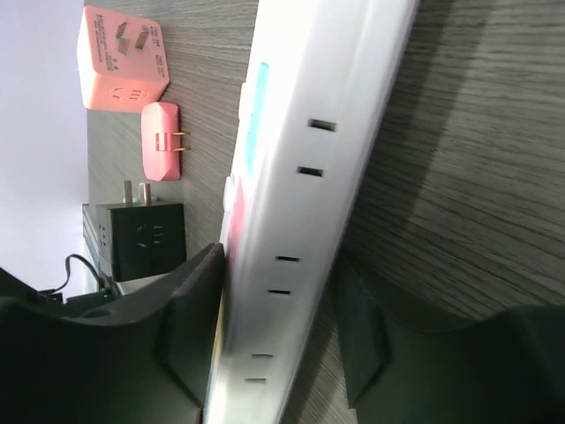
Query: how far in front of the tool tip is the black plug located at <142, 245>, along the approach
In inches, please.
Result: 2.9 in
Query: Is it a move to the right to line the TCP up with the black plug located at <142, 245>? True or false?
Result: false
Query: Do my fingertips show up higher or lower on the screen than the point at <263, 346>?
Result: higher
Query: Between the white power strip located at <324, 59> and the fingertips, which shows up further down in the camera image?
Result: the fingertips
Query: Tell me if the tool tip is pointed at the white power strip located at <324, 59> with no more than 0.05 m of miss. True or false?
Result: false
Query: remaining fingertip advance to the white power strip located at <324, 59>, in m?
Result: 0.006 m
